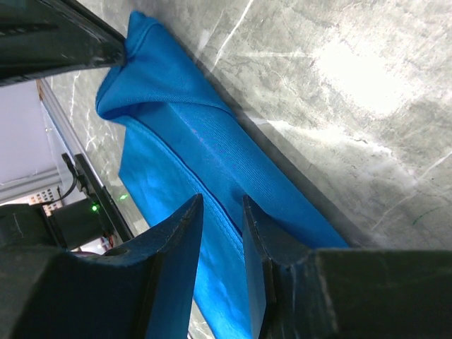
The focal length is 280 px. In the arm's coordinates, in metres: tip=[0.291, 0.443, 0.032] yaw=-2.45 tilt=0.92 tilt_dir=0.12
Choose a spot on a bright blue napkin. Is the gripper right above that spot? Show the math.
Bright blue napkin: pixel (177, 120)
Spot straight below the gripper: (233, 196)
Error right in the image ≈ -0.042 m
Error up in the image ≈ 0.036 m
Image right, in the arm's axes = (cos(yaw), sin(yaw)) = (cos(-2.45), sin(-2.45)) = (-0.770, -0.638)
Image up, in the arm's axes = (-sin(yaw), cos(yaw)) = (0.638, -0.770)
Move = error right × image right + error up × image up = -0.042 × (-0.770, -0.638) + 0.036 × (0.638, -0.770) = (0.055, -0.001) m
Goal = tip + move = (0.291, 0.443) + (0.055, -0.001) = (0.346, 0.442) m
Distance to move = √(0.055² + (-0.001)²) = 0.055 m
Lined up (within 0.02 m)? 0.055 ≥ 0.02, so no
